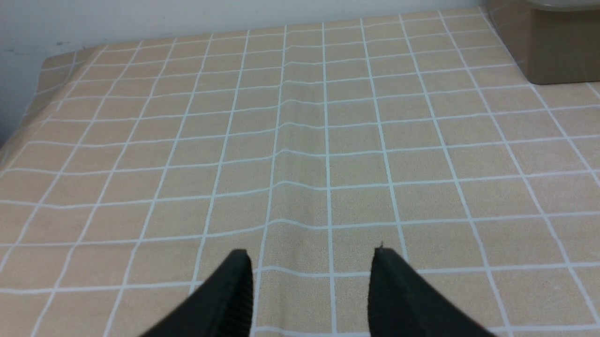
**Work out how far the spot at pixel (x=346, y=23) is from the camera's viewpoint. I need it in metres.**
0.535 m.

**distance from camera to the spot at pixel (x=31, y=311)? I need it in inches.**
10.8 in.

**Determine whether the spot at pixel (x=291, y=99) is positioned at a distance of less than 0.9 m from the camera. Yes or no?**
Yes.

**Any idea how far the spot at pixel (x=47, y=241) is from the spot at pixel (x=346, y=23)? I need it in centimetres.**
40.7 cm.

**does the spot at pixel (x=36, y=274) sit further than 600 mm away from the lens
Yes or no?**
No.

